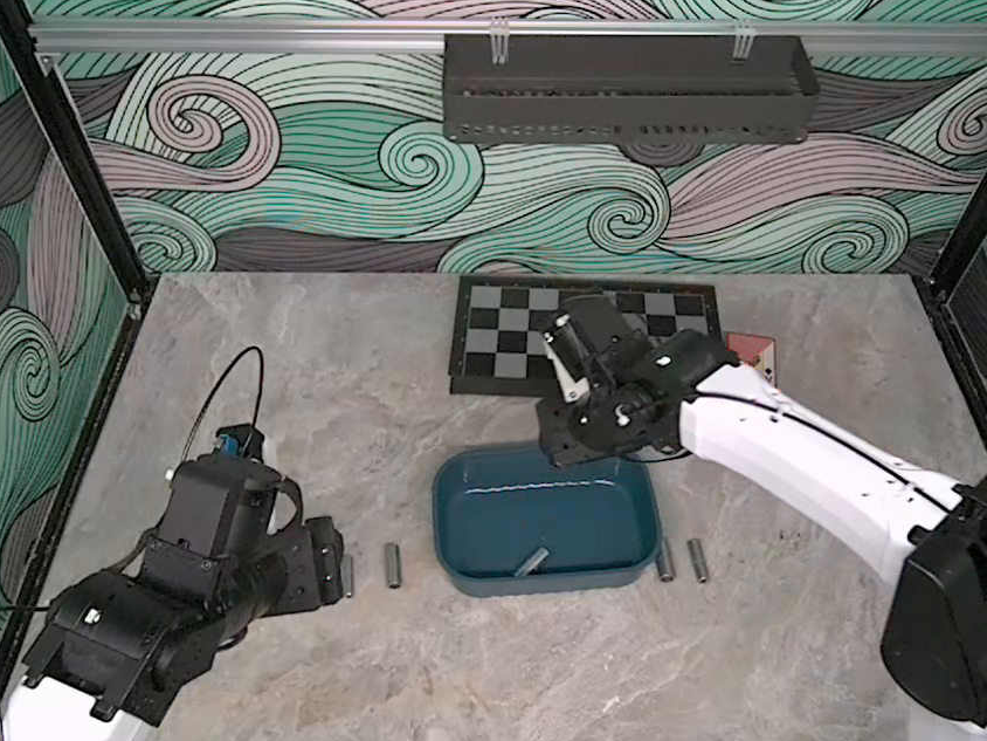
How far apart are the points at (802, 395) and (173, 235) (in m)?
0.900
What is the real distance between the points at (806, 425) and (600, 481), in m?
0.455
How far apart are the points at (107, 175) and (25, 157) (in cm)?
13.5
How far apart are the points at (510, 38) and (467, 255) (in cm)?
36.9
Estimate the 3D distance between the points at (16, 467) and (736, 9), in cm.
98.0
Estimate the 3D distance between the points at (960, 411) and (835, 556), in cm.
29.9
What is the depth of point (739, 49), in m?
0.960
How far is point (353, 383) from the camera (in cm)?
112.0
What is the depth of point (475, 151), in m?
1.120
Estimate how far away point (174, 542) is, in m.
0.530
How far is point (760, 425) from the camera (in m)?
0.571
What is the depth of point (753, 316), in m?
1.193
